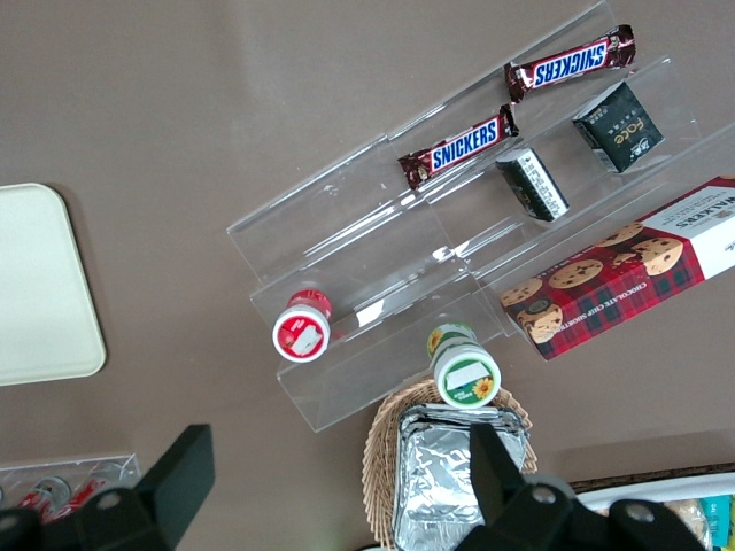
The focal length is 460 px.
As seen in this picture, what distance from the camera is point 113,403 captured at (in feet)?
2.032

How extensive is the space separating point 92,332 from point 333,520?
0.421 m

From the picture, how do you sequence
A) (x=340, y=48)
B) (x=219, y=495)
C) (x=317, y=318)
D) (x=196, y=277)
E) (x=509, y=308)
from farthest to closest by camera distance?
(x=219, y=495) → (x=196, y=277) → (x=340, y=48) → (x=509, y=308) → (x=317, y=318)

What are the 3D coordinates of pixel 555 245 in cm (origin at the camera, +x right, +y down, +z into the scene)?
(22.2, -3.3, 56.2)

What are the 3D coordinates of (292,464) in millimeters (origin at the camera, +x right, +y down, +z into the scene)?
(-116, 271, 642)

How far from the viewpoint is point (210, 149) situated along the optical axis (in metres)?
0.538

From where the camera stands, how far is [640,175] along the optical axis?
1.626 ft

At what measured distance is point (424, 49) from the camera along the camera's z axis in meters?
0.519

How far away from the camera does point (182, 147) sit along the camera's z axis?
536mm

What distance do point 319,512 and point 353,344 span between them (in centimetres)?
28.8

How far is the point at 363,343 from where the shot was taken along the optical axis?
21.33 inches

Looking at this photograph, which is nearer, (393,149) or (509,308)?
(509,308)

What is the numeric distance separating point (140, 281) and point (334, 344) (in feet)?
0.856

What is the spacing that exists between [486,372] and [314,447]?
37.5 centimetres

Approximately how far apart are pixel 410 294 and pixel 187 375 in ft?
1.036

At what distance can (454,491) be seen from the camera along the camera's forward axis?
558 millimetres

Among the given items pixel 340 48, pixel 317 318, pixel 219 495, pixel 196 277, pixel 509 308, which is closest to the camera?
pixel 317 318

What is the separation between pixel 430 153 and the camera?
47.9 centimetres

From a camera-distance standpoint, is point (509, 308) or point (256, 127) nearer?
point (509, 308)

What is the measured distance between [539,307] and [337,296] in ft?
0.865

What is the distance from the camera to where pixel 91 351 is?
1.945 feet

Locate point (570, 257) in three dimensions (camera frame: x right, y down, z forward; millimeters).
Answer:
(227, -17, 529)

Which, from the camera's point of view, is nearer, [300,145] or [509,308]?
[509,308]
